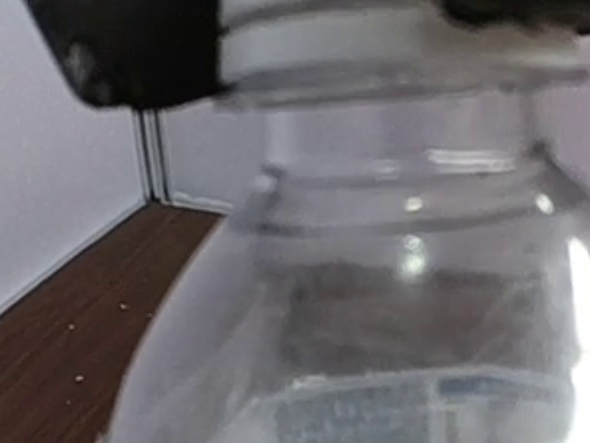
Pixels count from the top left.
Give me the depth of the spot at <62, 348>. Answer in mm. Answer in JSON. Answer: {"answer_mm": 617}
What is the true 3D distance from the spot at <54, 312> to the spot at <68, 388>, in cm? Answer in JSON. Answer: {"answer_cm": 13.1}
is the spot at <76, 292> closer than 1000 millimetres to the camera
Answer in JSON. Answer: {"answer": true}
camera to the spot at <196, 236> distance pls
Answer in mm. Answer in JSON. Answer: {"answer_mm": 807}
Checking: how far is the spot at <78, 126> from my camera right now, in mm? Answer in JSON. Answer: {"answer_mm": 797}
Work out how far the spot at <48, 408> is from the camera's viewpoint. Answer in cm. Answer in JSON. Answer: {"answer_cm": 54.2}
